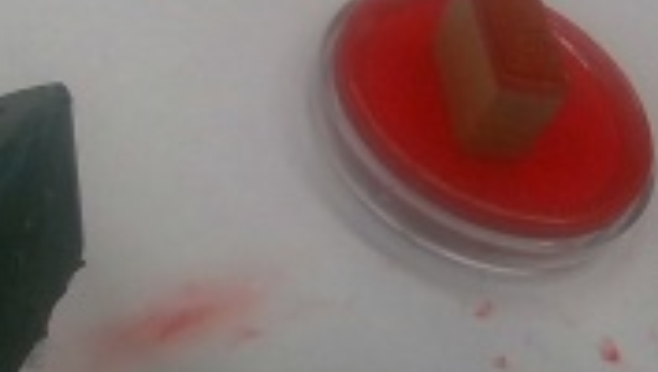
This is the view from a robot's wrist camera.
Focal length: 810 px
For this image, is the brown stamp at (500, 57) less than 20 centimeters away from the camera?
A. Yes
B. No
A. Yes
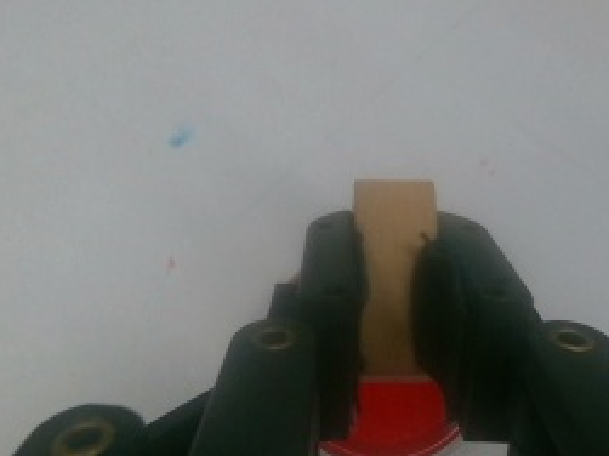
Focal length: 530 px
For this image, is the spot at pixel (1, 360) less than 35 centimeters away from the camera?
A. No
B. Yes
B. Yes
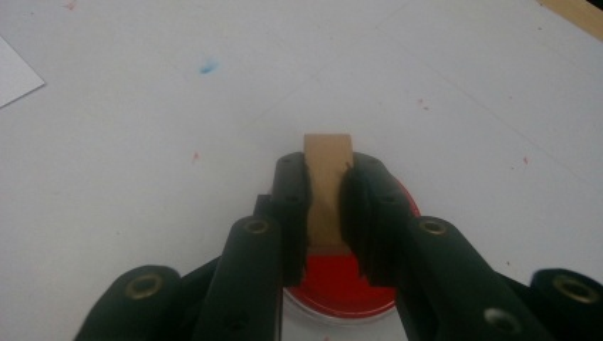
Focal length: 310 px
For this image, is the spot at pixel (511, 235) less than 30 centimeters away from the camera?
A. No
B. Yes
B. Yes
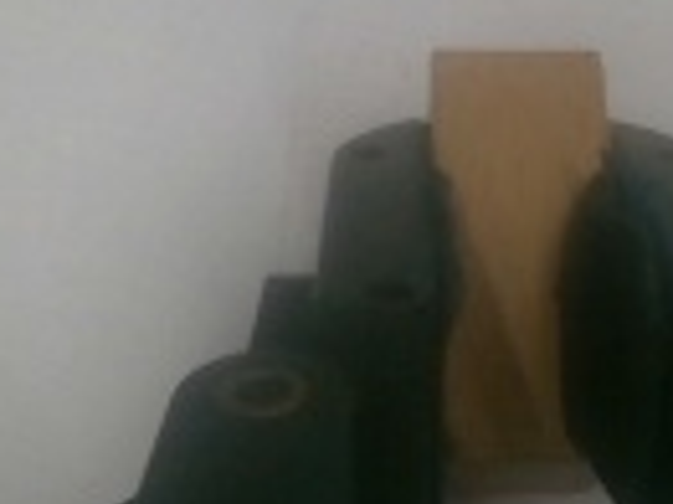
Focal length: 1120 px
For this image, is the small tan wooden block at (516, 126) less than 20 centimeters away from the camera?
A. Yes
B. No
A. Yes
